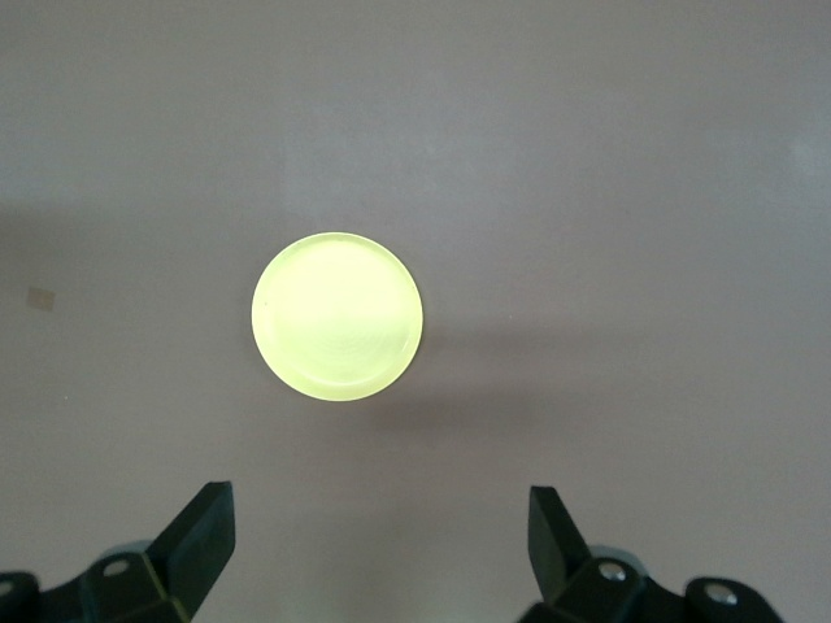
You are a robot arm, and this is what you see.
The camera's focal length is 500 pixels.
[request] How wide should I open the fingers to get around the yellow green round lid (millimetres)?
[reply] 188 mm.
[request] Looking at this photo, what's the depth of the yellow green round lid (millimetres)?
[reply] 561 mm.
